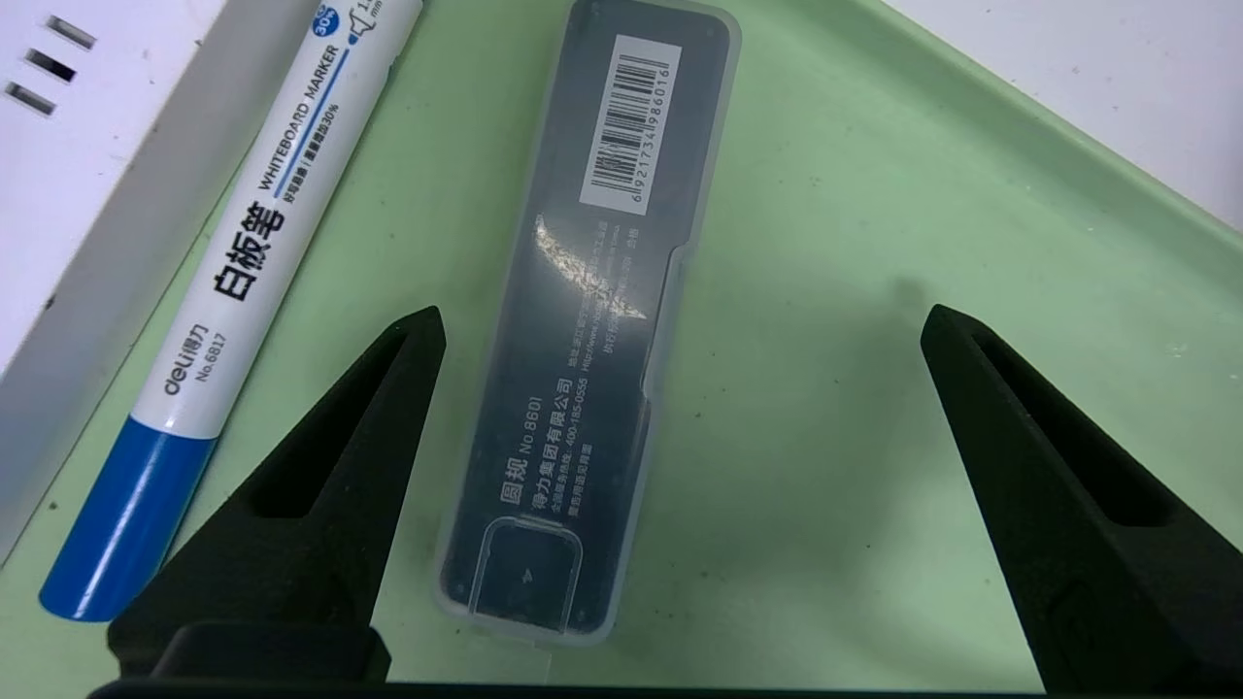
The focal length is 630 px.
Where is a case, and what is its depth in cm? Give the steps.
Pixel: (583, 330)
Endpoints: (502, 296), (670, 334)
Size in the image = sqrt((670 - 502)^2 + (334 - 296)^2) = 172 px
Physical size ≈ 3.4 cm
Distance from the camera = focal length * physical size / size in the image = 630 * 3.4 / 172 = 12.5 cm
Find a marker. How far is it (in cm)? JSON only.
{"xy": [233, 291], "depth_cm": 12.1}
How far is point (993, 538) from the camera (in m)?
0.100
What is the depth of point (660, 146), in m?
0.129
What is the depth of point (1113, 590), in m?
0.073
